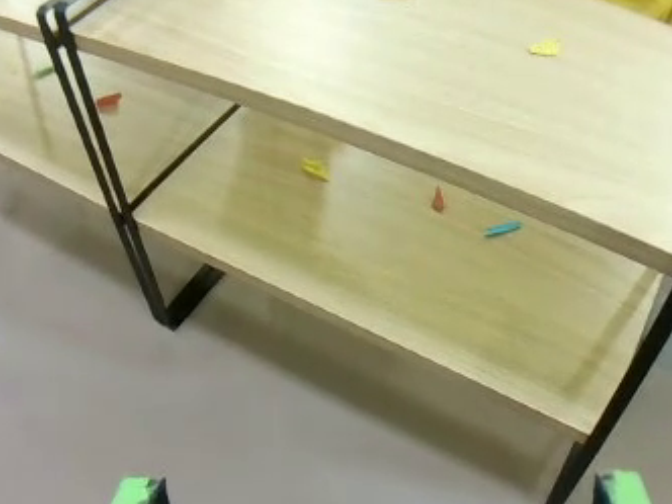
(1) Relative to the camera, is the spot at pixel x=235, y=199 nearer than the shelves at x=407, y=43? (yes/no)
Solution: no
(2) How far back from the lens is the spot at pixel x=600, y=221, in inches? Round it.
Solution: around 12 inches
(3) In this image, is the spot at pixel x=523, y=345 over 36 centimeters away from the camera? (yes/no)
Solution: yes
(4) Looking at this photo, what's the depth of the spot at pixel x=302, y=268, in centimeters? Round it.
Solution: around 52 centimeters
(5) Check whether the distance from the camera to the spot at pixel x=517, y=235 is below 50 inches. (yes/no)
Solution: yes
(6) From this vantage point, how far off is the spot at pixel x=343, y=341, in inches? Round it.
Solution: around 27 inches
